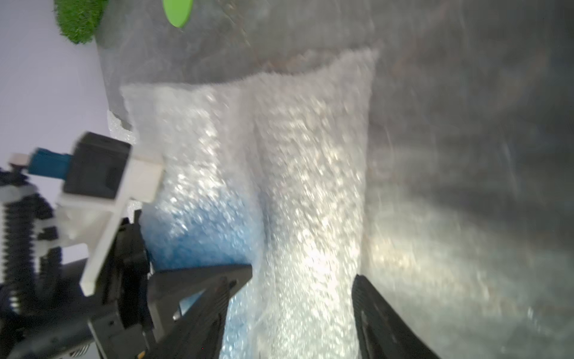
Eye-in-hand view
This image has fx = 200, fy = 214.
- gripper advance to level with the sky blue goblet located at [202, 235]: 53 millimetres
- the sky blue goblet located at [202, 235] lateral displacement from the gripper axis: 66 millimetres to the left
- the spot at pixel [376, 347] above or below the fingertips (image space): below
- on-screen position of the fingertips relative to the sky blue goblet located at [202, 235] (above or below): below
